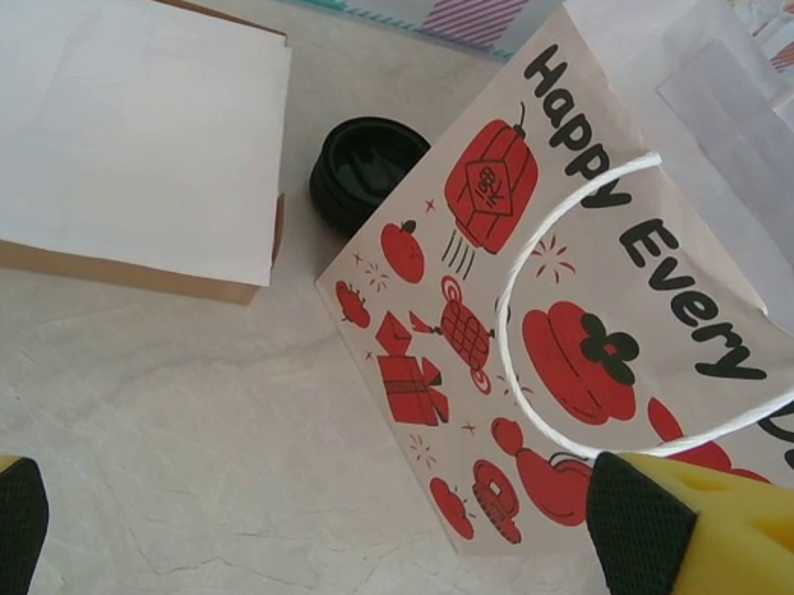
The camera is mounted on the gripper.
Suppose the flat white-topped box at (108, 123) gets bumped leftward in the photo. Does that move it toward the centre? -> no
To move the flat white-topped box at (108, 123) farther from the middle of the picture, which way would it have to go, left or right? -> left
